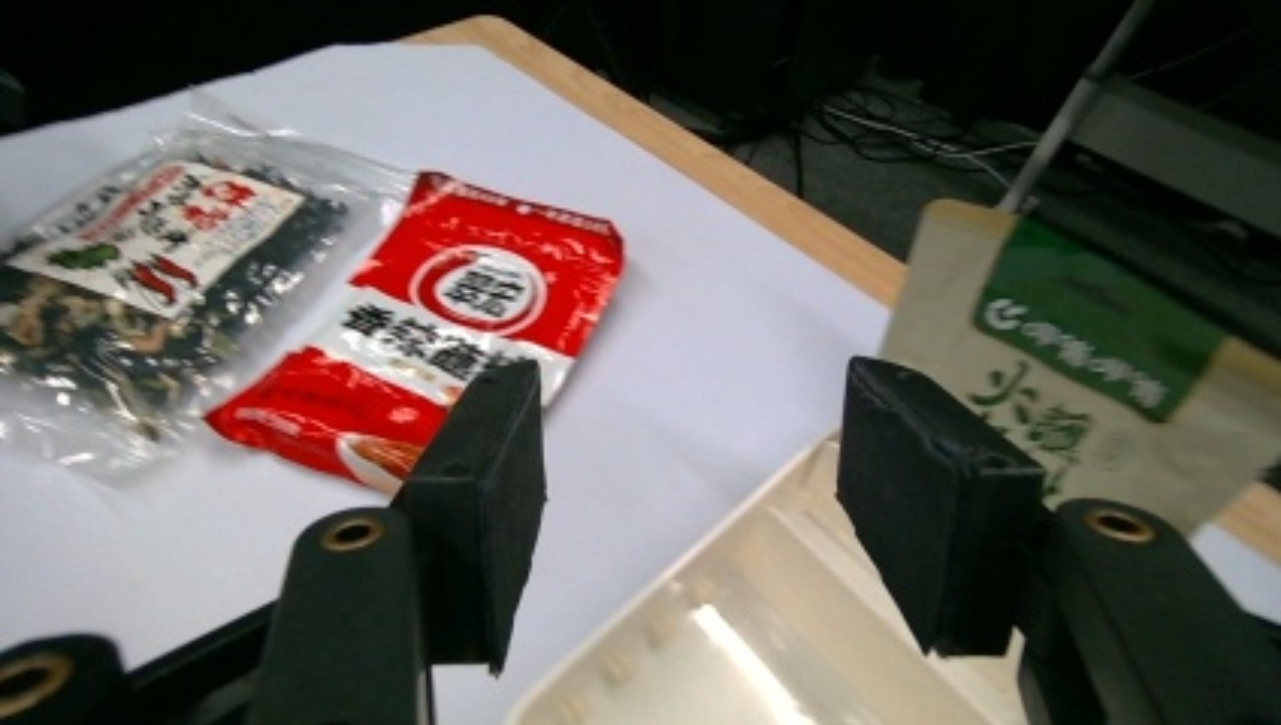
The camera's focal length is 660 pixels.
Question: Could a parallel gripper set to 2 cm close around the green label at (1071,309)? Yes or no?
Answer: no

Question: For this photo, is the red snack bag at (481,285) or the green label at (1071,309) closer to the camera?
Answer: the green label

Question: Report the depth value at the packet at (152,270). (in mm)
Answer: 366 mm

